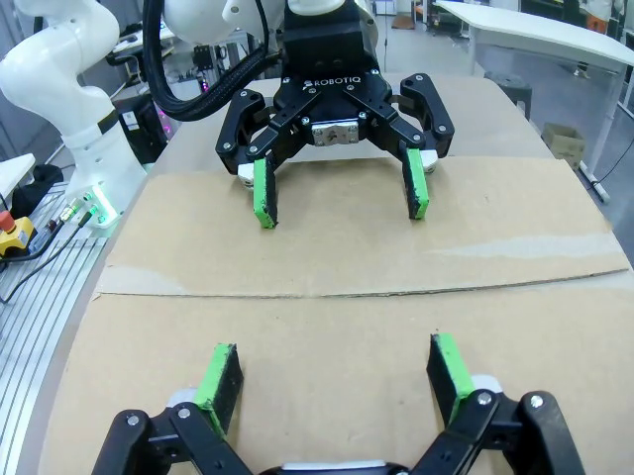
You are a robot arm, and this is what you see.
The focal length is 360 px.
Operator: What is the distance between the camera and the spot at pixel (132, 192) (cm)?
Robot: 60.9cm
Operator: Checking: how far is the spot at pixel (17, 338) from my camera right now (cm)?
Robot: 45.4cm
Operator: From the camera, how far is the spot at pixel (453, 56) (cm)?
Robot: 316.8cm
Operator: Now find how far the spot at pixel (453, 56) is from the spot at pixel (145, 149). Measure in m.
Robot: 3.063m
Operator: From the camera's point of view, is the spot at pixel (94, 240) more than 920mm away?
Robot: no
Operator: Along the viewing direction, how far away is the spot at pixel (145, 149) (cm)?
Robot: 176.4cm
